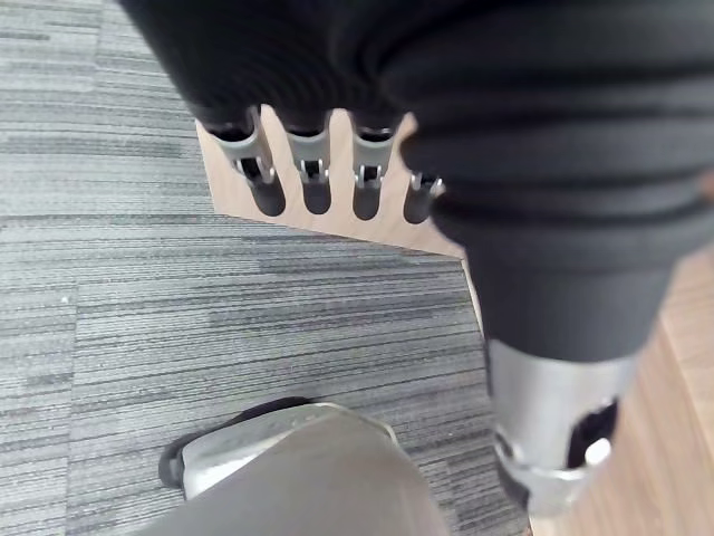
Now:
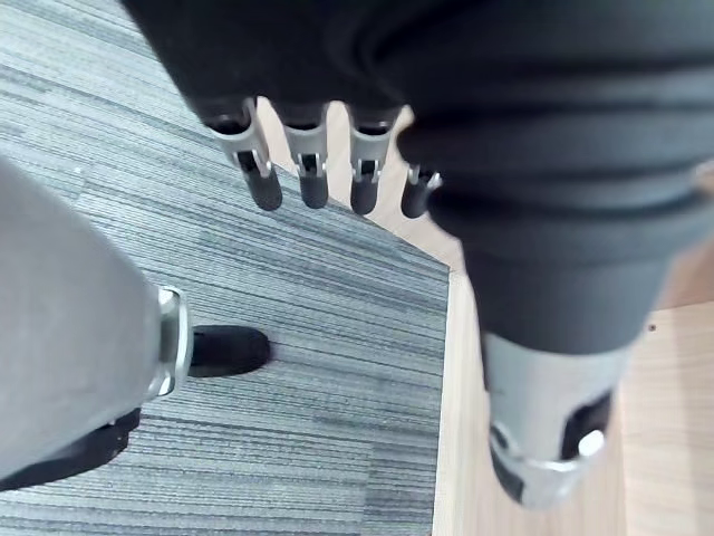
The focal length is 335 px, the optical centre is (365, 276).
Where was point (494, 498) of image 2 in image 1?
hidden
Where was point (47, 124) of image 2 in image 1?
[15, 263]
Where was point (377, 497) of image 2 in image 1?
[468, 509]
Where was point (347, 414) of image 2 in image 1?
[412, 441]
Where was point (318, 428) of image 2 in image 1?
hidden
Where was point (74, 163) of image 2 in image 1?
[58, 293]
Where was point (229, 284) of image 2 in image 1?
[254, 356]
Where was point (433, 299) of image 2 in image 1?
[454, 293]
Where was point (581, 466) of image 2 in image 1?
on the gripper
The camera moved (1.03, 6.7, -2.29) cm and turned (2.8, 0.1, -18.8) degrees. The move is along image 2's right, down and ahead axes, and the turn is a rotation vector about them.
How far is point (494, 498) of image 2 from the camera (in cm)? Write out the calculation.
Same point in image 1: hidden, so can't triangulate
Depth ≈ 49.7 cm
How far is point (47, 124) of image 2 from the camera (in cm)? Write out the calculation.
Same point in image 1: (15, 263)
Lens distortion: small
With the camera's turn undone = (15, 263) rotated by (-2.8, -0.1, 18.8) degrees = (37, 168)
Disparity in y = 168 - 124 = 44 px
Pixels from centre = 168 - 276 = -108 px
Depth = (focal length * move down - pixels from centre * move ahead) / disparity = (335 * 6.7 - (-108) * (-2.29)) / 44 = (2244.5 - 247.32) / 44 = 1997.18 / 44 = 45.4 cm
